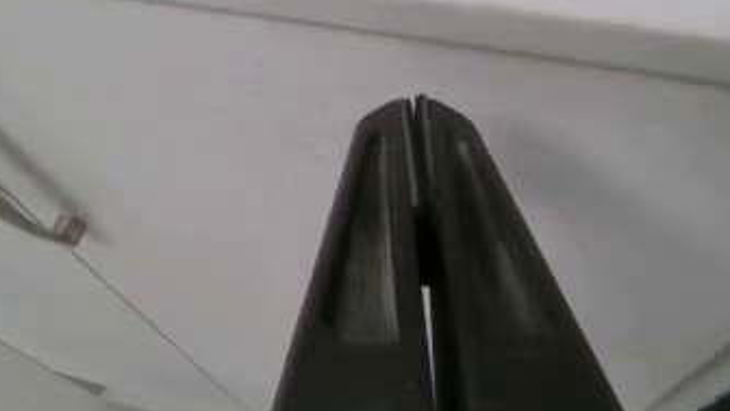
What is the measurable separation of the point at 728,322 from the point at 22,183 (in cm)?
24.6

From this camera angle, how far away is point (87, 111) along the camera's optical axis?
0.669 feet

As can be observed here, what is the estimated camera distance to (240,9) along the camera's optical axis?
14.5cm

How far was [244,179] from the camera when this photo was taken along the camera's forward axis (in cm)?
21.5

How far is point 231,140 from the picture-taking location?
7.66 inches

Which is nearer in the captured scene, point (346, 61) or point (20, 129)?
point (346, 61)

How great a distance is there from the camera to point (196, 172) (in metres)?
0.22

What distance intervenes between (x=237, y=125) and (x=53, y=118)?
67 millimetres

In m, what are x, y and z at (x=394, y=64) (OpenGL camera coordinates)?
(0.006, 0.030, -0.148)

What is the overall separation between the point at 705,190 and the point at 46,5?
154 mm

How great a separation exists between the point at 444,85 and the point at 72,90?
0.11m

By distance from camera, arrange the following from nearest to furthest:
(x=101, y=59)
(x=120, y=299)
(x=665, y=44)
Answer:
(x=665, y=44) < (x=101, y=59) < (x=120, y=299)

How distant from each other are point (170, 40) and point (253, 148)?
0.04 meters

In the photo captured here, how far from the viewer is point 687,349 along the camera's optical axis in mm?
229

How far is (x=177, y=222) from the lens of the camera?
26.2 centimetres

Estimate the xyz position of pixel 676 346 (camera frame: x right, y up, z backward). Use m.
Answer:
(0.099, -0.045, -0.231)

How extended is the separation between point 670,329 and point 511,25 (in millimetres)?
131

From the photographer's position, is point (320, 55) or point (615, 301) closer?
point (320, 55)

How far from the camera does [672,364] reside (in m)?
0.25

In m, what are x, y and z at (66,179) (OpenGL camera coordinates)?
(-0.107, 0.010, -0.254)

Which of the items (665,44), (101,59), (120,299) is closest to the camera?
(665,44)

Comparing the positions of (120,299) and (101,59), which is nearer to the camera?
(101,59)

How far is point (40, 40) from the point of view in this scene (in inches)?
6.99
